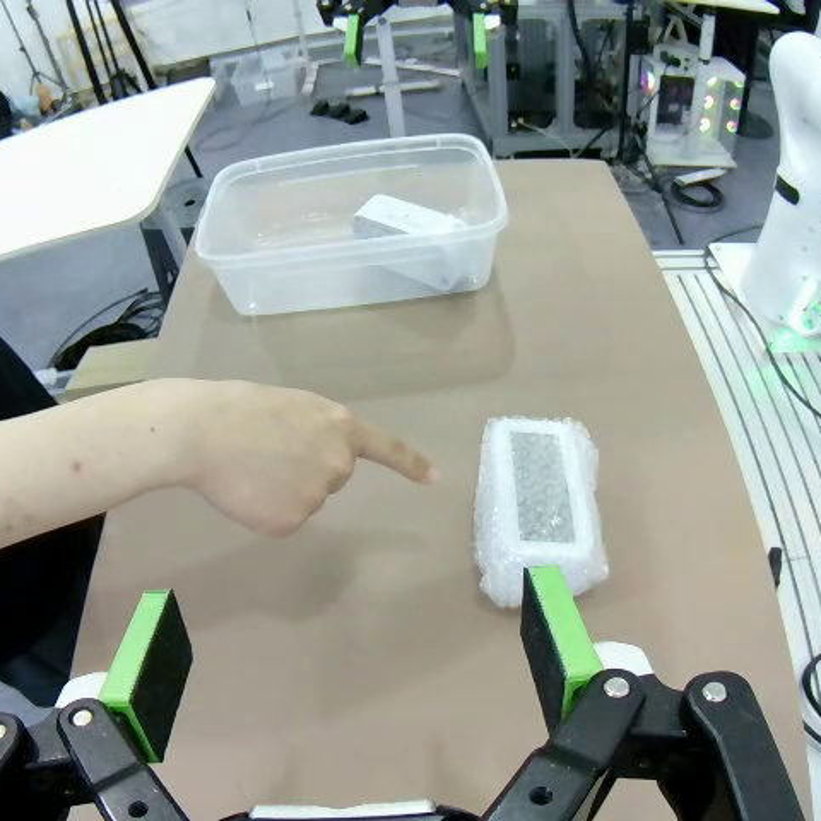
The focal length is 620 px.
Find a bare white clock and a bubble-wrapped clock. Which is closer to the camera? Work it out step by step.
Bare white clock: at (406, 223), depth ~ 65.3 cm
Bubble-wrapped clock: at (539, 508), depth ~ 43.4 cm
Comparison: 43.4 < 65.3
Closer to the camera: bubble-wrapped clock
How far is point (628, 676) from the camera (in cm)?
9.3
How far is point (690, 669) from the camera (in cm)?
40.1
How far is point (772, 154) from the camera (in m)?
2.338
